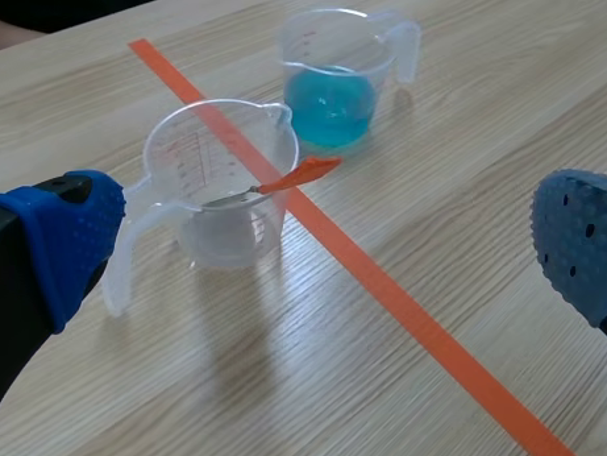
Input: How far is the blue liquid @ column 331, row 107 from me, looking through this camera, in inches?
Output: 16.0 inches
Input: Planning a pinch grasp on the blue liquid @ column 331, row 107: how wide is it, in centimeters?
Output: 7.0 centimeters
